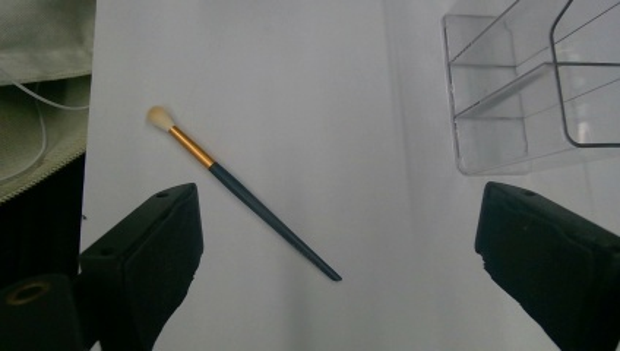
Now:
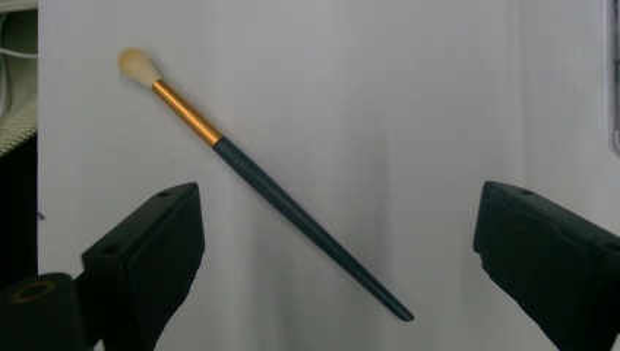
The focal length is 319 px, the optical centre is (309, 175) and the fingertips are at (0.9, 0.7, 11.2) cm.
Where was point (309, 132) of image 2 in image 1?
[272, 159]
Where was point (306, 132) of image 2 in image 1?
[271, 159]
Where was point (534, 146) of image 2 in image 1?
[412, 168]
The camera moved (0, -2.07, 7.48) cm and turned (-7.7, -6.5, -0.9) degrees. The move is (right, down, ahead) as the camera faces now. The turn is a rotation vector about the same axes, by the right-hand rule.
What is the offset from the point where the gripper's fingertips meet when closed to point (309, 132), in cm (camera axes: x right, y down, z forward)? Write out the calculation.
Same point in image 1: (272, 159)
Lens distortion: small, but the parallax is too slight for a reliable depth
Depth: about 13.8 cm
Right of the camera = (x - centre x) * depth / focal length = (309 - 309) * 13.8 / 319 = 0.0 cm
Down from the camera = (y - centre y) * depth / focal length = (132 - 175) * 13.8 / 319 = -1.9 cm
From the fingertips = (right, down, depth) - fingertips = (0.0, -1.9, 13.8) - (0.9, 0.7, 11.2) = (-0.9, -2.6, 2.6) cm
Between the fingers? no
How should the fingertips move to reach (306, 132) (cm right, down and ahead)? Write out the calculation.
Same point in image 1: (271, 159)
Lens distortion: small, but the parallax is too slight for a reliable depth
Depth: about 13.8 cm
Right of the camera = (x - centre x) * depth / focal length = (306 - 309) * 13.8 / 319 = -0.1 cm
Down from the camera = (y - centre y) * depth / focal length = (132 - 175) * 13.8 / 319 = -1.9 cm
From the fingertips = (right, down, depth) - fingertips = (-0.1, -1.9, 13.8) - (0.9, 0.7, 11.2) = (-1.0, -2.6, 2.6) cm
Between the fingers? no
